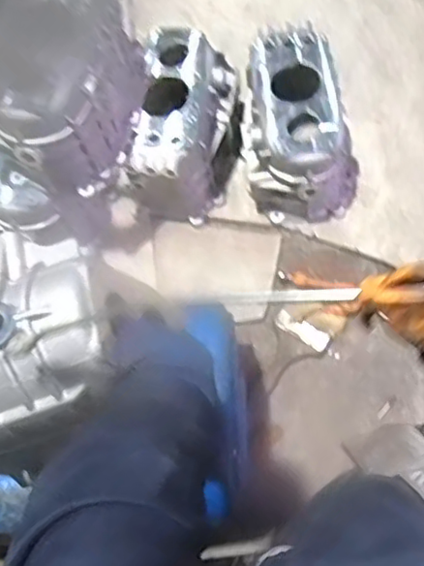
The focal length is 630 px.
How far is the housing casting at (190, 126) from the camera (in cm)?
103.0
